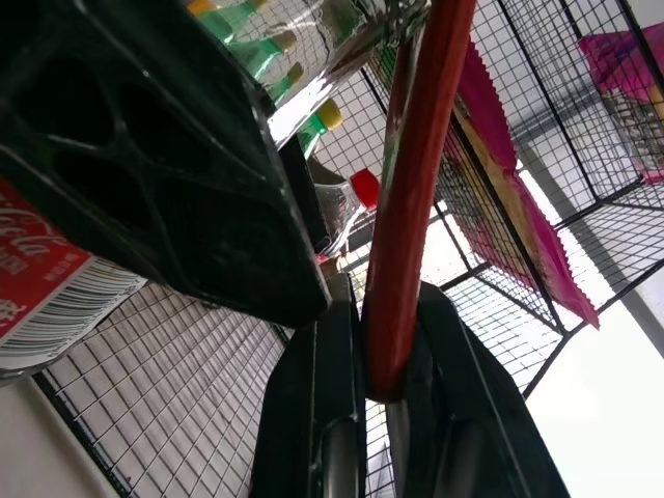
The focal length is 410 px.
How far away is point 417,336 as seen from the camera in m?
0.07

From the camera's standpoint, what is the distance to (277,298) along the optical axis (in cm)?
6.0

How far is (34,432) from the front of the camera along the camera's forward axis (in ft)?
0.46

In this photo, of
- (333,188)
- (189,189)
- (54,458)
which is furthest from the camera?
(333,188)

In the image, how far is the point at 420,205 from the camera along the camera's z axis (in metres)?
0.07

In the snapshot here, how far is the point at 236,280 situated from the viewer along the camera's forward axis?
59mm

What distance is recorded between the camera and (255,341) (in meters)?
0.33

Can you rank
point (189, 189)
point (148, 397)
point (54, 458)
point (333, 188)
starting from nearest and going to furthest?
point (189, 189) < point (54, 458) < point (148, 397) < point (333, 188)

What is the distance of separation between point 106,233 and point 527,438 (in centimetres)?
6.5

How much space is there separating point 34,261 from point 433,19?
0.265 ft

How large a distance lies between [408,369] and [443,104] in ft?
0.14

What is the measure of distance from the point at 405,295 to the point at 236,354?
251 millimetres

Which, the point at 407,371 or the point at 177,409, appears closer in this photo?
the point at 407,371

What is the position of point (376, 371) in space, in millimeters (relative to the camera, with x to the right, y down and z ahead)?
(8, 21, 69)

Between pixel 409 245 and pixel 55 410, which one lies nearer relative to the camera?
pixel 409 245

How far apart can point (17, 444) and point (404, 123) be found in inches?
6.26

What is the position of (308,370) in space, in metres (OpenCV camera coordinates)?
(-0.004, 0.020, 0.065)

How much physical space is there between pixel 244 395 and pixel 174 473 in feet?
0.29

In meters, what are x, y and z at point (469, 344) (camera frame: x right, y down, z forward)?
(0.023, 0.016, 0.068)

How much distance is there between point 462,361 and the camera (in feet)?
0.21

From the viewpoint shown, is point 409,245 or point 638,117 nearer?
point 409,245

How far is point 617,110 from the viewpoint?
35.5 cm

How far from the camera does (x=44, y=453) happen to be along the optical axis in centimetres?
13.8
